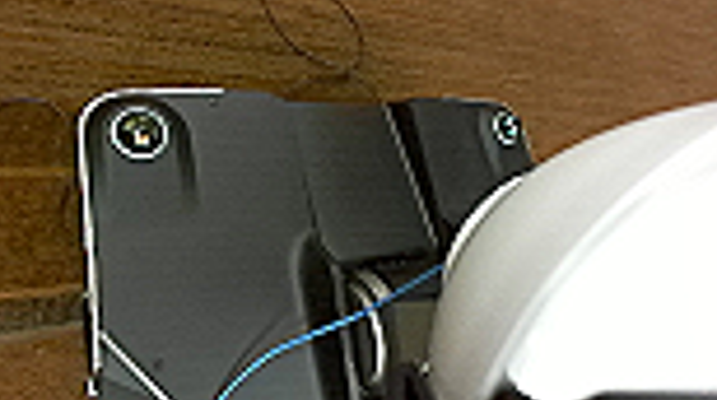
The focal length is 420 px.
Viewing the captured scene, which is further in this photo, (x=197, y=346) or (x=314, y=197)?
(x=314, y=197)

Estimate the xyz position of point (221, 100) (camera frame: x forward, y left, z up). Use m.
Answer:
(0.502, 0.162, 0.118)

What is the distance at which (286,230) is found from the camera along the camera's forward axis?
1.584ft

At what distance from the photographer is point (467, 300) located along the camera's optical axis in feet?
0.455

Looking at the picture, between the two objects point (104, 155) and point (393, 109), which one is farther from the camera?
point (393, 109)

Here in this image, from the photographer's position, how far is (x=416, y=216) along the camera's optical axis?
0.611 m

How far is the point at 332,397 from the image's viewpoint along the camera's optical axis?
436 millimetres

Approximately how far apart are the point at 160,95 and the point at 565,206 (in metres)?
0.459

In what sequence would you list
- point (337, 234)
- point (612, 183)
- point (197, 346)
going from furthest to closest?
1. point (337, 234)
2. point (197, 346)
3. point (612, 183)

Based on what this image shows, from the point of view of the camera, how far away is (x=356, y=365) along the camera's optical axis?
42.8cm

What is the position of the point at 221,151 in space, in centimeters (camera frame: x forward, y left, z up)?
(48.4, 15.6, 5.6)

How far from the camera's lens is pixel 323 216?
544mm

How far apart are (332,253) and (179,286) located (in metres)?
0.179

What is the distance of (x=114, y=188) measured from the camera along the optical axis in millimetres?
430

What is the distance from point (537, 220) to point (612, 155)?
0.032m

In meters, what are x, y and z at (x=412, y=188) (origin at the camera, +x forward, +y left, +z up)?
(0.627, -0.080, 0.017)

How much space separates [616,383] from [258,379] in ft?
1.161

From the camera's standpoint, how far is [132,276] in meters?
0.415

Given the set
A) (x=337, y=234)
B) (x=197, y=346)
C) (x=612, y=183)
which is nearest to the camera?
(x=612, y=183)

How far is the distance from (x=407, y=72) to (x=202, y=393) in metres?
0.577

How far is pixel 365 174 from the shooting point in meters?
0.603

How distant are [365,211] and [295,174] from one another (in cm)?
11.7

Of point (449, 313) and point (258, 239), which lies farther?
point (258, 239)
